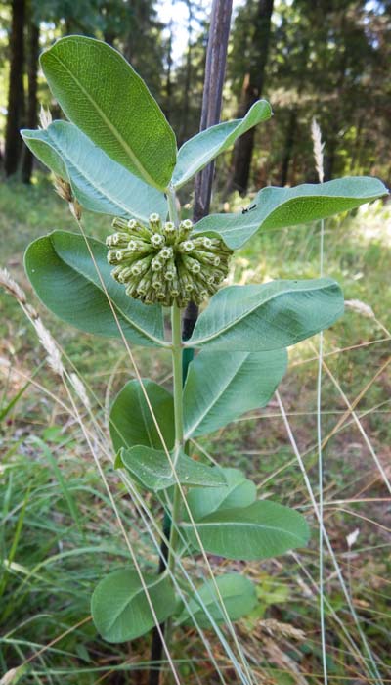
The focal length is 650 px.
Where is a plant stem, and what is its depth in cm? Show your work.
Location: (178, 427)
Edges: (172, 571), (176, 305)
Apparent size = √((176 - 172)² + (571 - 305)²) = 266 px
True size ≈ 17.0 cm
Depth = focal length · true size / apparent size = 650 · 17.0 / 266 = 41.5 cm
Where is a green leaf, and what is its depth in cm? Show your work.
Location: (267, 315)
Edges: (185, 344), (341, 299)
Apparent size = √((341 - 185)² + (344 - 299)²) = 162 px
True size ≈ 9.6 cm
Depth = focal length · true size / apparent size = 650 · 9.6 / 162 = 38.5 cm
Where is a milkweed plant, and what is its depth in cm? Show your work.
Location: (139, 305)
Edges: (114, 51), (222, 618)
Apparent size = √((222 - 114)² + (618 - 51)²) = 577 px
True size ≈ 36.3 cm
Depth = focal length · true size / apparent size = 650 · 36.3 / 577 = 40.9 cm
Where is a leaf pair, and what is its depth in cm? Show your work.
Location: (143, 325)
Edges: (28, 275), (327, 325)
Apparent size = √((327 - 28)² + (325 - 275)²) = 303 px
True size ≈ 19.1 cm
Depth = focal length · true size / apparent size = 650 · 19.1 / 303 = 41.0 cm
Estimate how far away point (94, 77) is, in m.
0.331
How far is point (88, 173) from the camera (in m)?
0.417
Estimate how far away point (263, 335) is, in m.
0.383
